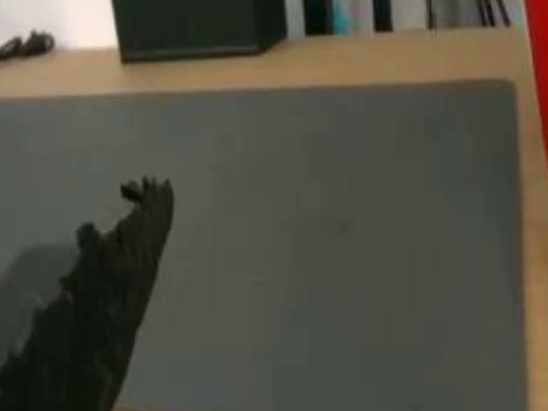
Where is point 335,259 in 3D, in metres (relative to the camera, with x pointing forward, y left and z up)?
(0.303, -0.032, -0.021)

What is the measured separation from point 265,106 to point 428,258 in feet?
0.986

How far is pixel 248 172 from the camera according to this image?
42.5 cm

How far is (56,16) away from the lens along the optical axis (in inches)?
39.65

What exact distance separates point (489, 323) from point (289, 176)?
0.197 metres

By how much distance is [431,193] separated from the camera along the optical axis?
1.146 ft

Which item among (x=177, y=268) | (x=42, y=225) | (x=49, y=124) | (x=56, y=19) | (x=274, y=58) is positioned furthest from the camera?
(x=56, y=19)

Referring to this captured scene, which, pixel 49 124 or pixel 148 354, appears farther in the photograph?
pixel 49 124

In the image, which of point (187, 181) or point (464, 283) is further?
point (187, 181)

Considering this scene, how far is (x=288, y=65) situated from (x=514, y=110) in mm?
302

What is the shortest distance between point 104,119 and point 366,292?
0.395 meters

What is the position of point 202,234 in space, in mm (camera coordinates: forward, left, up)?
(354, 40, -13)

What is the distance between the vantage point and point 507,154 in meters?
0.381

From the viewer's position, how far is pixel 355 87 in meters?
0.572

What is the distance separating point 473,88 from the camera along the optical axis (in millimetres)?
514

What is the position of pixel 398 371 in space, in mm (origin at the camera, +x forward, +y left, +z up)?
(223, -48, -49)

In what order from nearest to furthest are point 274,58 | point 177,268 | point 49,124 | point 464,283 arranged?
point 464,283
point 177,268
point 49,124
point 274,58

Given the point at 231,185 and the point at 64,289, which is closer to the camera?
the point at 64,289

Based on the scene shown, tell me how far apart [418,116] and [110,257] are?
401 mm

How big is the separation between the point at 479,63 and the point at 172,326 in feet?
1.429

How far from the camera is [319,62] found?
0.699 meters

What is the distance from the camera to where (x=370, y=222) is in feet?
1.081

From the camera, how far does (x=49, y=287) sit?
92 millimetres
